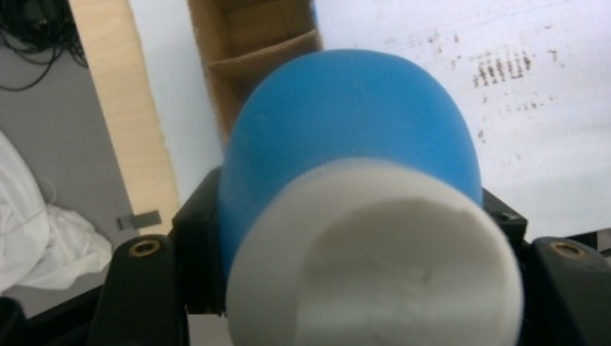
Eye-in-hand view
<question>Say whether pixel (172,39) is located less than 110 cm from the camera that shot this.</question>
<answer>yes</answer>
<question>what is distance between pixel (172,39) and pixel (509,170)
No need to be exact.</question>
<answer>48 cm</answer>
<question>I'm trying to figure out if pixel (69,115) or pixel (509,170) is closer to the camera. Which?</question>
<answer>pixel (509,170)</answer>
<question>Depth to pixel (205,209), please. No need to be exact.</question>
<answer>9 cm</answer>
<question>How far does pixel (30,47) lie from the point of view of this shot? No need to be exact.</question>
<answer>110 cm</answer>
